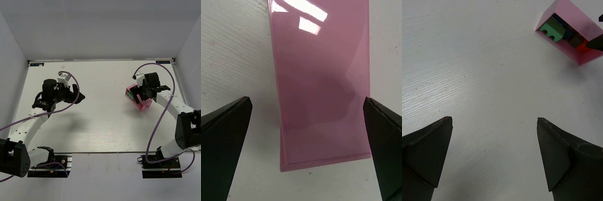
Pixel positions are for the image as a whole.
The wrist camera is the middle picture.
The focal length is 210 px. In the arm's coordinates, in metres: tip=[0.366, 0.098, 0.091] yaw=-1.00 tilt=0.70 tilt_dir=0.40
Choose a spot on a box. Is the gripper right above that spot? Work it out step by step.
Box: pixel (319, 54)
Going straight down, the gripper lands at: (306, 99)
Offset right in the picture: about 0.009 m
Offset up in the picture: about 0.033 m
Picture right, in the arm's axes = (cos(yaw), sin(yaw)) = (cos(-1.00), sin(-1.00)) = (0.540, -0.841)
Picture up, in the arm's axes = (-sin(yaw), cos(yaw)) = (0.841, 0.540)
Move = offset right * picture right + offset up * picture up = 0.009 * (0.540, -0.841) + 0.033 * (0.841, 0.540) = (0.033, 0.010) m
New position = tip + move = (0.366, 0.098) + (0.033, 0.010) = (0.399, 0.108) m
Distance to move = sqrt(0.033^2 + 0.010^2) = 0.034 m
Lined up (within 0.02 m)? 0.034 >= 0.02, so no
